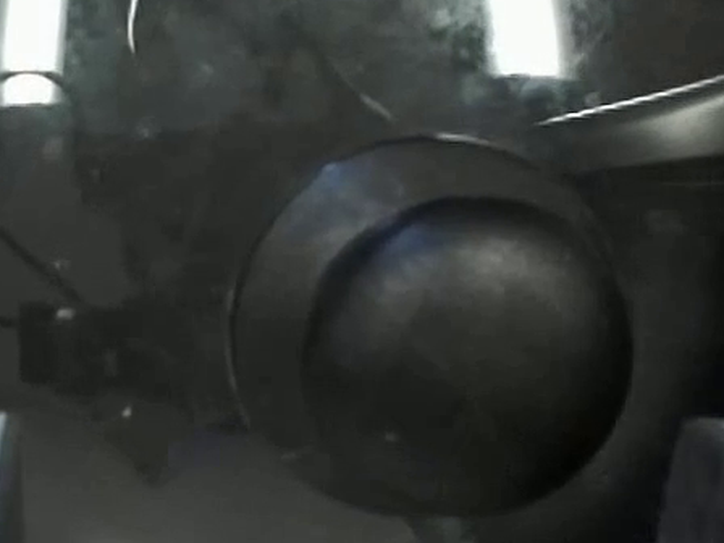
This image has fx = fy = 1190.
What distance separates pixel (547, 251) from the camera?
0.182 meters
Let me know whether the dark knob at (469, 356) is farther from the camera than 0.1 meters.
yep
Guess how far pixel (719, 506) is from the lens.
0.158 meters
Please tell me the depth of pixel (425, 194) as seen from the camera.
0.185 meters
The dark knob at (469, 356) is how far from pixel (425, 194)?
0.025 meters
What depth does the camera see pixel (264, 359) at?
0.185 meters
Taking depth into account, what's the distance between pixel (618, 21) and pixel (239, 99)?
0.063 meters
